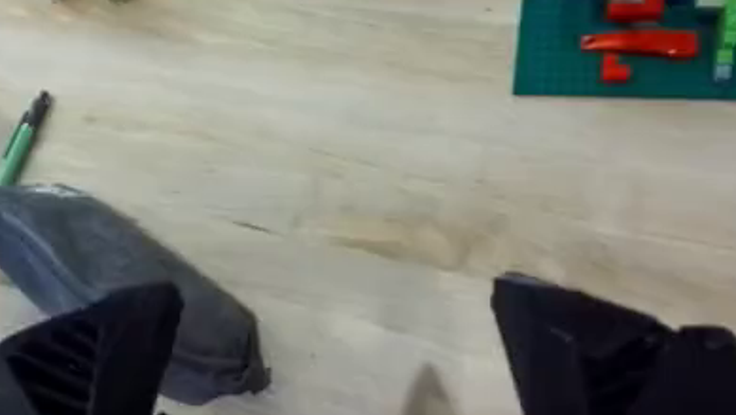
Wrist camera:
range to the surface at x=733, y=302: 40.6 centimeters.
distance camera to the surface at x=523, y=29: 49.1 centimeters.
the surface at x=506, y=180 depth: 45.9 centimeters.
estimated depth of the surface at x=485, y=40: 49.7 centimeters.
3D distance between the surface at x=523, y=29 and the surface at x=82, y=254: 33.0 centimeters.
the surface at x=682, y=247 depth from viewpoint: 42.2 centimeters.
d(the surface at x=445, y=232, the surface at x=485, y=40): 14.2 centimeters.
